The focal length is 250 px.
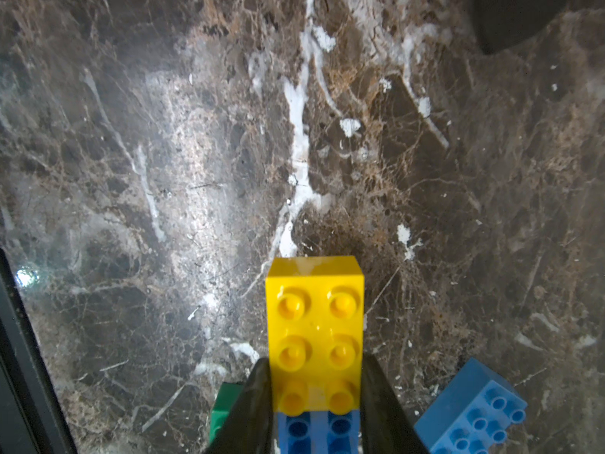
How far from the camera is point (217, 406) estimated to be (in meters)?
0.148

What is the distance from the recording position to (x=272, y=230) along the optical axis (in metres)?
0.142

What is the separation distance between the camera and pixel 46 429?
16.8 cm

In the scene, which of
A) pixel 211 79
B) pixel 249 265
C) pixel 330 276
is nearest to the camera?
pixel 330 276

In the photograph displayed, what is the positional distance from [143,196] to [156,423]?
0.451ft

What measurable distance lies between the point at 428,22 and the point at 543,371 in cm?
21.6

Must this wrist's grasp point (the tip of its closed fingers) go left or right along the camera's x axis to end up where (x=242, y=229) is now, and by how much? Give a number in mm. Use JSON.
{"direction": "left", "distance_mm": 38}

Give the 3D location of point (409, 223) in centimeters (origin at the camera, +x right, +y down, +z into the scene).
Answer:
(6.1, -0.2, 14.1)

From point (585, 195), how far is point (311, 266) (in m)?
0.171

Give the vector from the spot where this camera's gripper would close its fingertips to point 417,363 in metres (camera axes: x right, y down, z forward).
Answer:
(0.069, 0.032, 0.067)

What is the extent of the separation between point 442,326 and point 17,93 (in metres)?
0.254

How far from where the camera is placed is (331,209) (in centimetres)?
13.9

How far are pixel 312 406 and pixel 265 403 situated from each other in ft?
0.064

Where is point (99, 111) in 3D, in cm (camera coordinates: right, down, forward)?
(-9.9, -5.2, 12.9)

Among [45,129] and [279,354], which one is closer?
[279,354]

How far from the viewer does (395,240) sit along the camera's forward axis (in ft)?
0.471

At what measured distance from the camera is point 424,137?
0.431ft

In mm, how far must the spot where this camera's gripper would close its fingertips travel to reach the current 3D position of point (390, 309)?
76

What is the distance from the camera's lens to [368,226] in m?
0.142

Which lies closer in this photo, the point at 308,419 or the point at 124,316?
the point at 308,419

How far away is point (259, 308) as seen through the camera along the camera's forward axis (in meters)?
0.152

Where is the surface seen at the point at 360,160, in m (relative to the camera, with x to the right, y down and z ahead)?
(0.031, -0.033, 0.134)

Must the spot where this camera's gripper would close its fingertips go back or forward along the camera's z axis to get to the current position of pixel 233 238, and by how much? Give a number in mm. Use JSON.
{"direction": "forward", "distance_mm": 48}

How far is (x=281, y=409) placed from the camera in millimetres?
86

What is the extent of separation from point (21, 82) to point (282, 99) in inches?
4.80

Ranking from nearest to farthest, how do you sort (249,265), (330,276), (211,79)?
(330,276) < (211,79) < (249,265)
